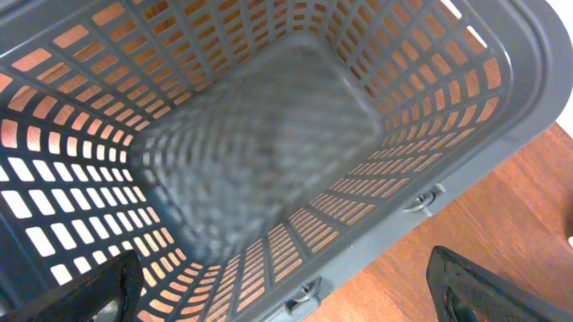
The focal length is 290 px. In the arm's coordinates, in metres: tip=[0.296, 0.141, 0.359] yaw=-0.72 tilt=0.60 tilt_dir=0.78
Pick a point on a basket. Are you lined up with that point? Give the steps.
Basket: pixel (268, 153)
Spot straight below the gripper: (274, 217)
Error right in the picture ~ -0.012 m
Error up in the picture ~ 0.097 m
Picture right, in the arm's axes = (cos(yaw), sin(yaw)) = (cos(-0.72), sin(-0.72)) = (0.752, -0.659)
Picture up, in the arm's axes = (-sin(yaw), cos(yaw)) = (0.659, 0.752)
Move = error right * picture right + error up * picture up = -0.012 * (0.752, -0.659) + 0.097 * (0.659, 0.752) = (0.055, 0.081) m
Target = tip + move = (0.296, 0.141) + (0.055, 0.081) = (0.351, 0.222) m
Length of the move = sqrt(0.055**2 + 0.081**2) = 0.098 m
Lined up (within 0.02 m)? 0.098 >= 0.02, so no
